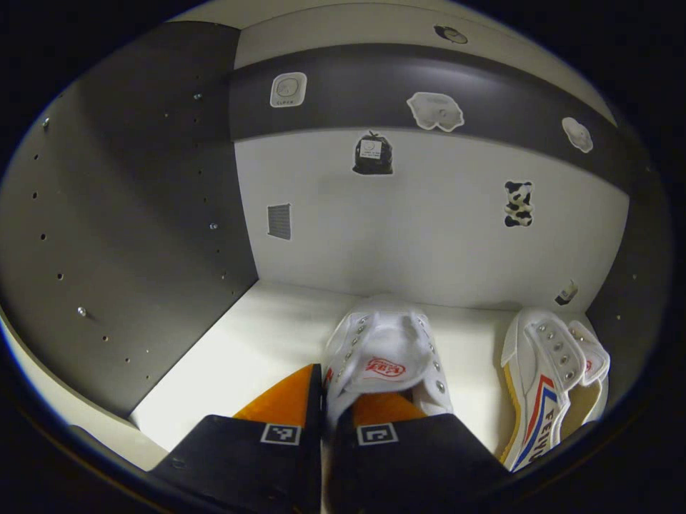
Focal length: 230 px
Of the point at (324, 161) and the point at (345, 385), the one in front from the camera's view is the point at (345, 385).
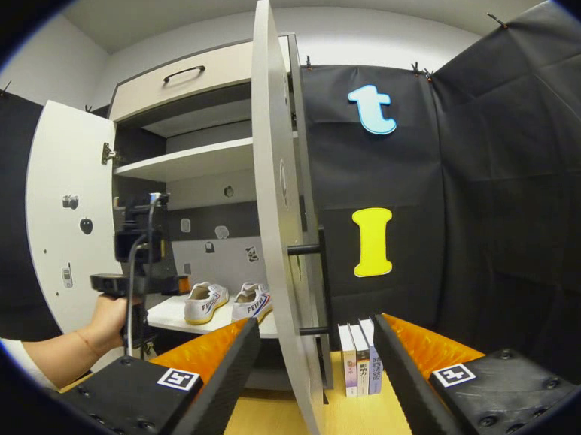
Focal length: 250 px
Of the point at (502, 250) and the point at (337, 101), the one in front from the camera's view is the point at (502, 250).
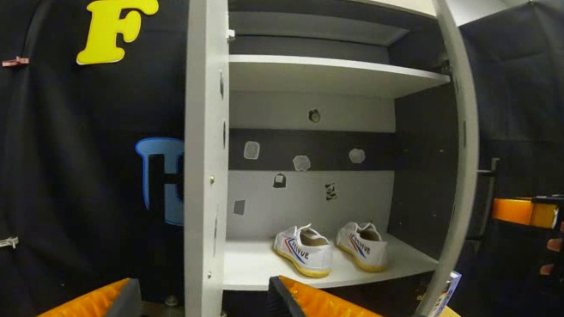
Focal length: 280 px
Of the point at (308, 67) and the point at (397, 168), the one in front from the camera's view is the point at (308, 67).
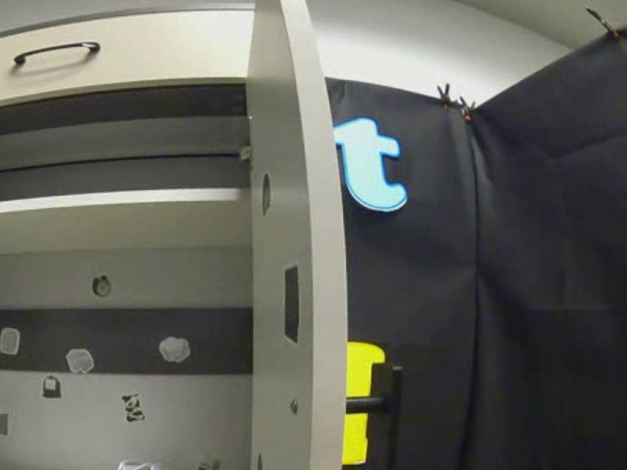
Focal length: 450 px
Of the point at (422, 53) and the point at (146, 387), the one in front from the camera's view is the point at (146, 387).
